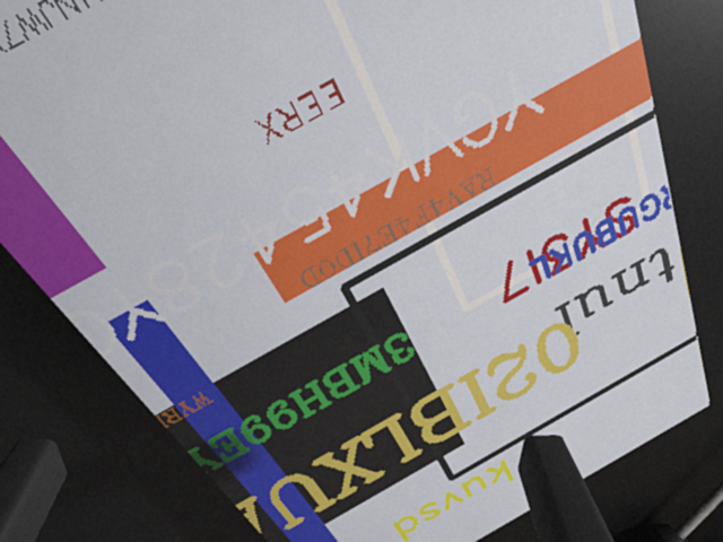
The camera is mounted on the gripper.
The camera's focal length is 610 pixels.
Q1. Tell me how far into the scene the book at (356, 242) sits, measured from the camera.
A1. 124 millimeters

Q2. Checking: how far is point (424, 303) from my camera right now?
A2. 135 millimeters

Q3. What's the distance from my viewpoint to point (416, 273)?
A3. 132 millimeters

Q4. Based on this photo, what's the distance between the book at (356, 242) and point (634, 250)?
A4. 70 millimeters

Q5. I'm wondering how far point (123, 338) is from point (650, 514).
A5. 194 millimeters

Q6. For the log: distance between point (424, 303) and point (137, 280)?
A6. 60 millimeters

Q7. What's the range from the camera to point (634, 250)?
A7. 146 millimeters

